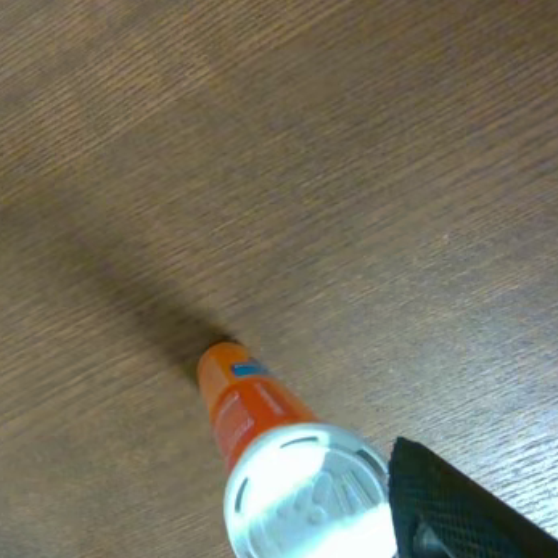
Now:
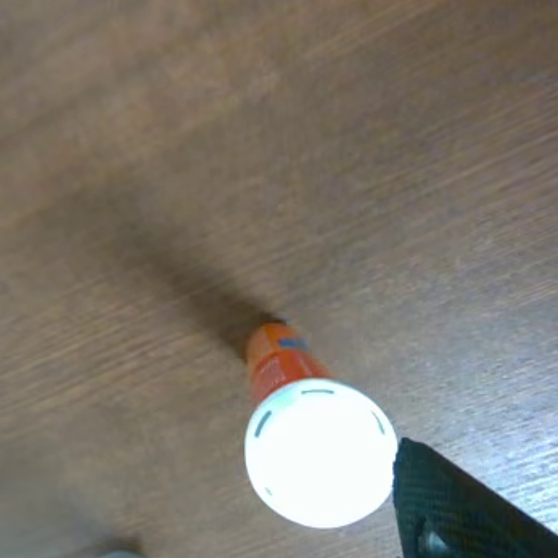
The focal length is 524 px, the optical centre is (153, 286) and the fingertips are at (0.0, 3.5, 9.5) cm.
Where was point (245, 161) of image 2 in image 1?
[183, 163]
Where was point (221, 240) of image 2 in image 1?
[163, 250]
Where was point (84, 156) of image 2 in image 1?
[10, 167]
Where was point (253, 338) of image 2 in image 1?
[203, 361]
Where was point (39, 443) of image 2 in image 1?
out of view
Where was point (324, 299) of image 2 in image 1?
[276, 308]
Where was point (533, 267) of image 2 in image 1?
[493, 262]
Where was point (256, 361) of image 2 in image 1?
[213, 394]
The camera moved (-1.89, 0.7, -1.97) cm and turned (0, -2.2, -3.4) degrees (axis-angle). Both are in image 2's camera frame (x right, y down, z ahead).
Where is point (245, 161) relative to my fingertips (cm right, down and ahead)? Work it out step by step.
Match in image 1: (183, 163)
Lens distortion: small
Without the rotation = (183, 163) rotated by (0, 2.2, 3.4) degrees = (211, 165)
Parallax in x = 211 − 245 = -34 px
Pixels from centre = 211 − 153 = 58 px
Depth = (focal length × move right − pixels from centre × move ahead) ÷ parallax = (524 × (-1.89) − 58 × (-1.97)) ÷ (-34) = (-990.36 − (-114.26)) ÷ (-34) = -876.1 ÷ (-34) = 25.8 cm
Right of the camera = (x − centre x) × depth ÷ focal length = (245 − 153) × 25.8 ÷ 524 = 4.5 cm
Down from the camera = (y − centre y) × depth ÷ focal length = (161 − 286) × 25.8 ÷ 524 = -6.2 cm
From the fingertips = (right, down, depth) − fingertips = (4.5, -6.2, 25.8) − (0.0, 3.5, 9.5) = (4.5, -9.7, 16.3) cm
Between the fingers? no
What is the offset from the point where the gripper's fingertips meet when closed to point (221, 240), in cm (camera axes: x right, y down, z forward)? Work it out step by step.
Match in image 1: (163, 250)
Lens distortion: small
Without the rotation = (163, 250) rotated by (0, 2.2, 3.4) degrees = (185, 251)
Parallax in x = 185 − 221 = -36 px
Pixels from centre = 185 − 153 = 32 px
Depth = (focal length × move right − pixels from centre × move ahead) ÷ parallax = (524 × (-1.89) − 32 × (-1.97)) ÷ (-36) = (-990.36 − (-63.04)) ÷ (-36) = -927.32 ÷ (-36) = 25.8 cm
Right of the camera = (x − centre x) × depth ÷ focal length = (221 − 153) × 25.8 ÷ 524 = 3.3 cm
Down from the camera = (y − centre y) × depth ÷ focal length = (240 − 286) × 25.8 ÷ 524 = -2.3 cm
From the fingertips = (right, down, depth) − fingertips = (3.3, -2.3, 25.8) − (0.0, 3.5, 9.5) = (3.3, -5.8, 16.3) cm
Between the fingers? no
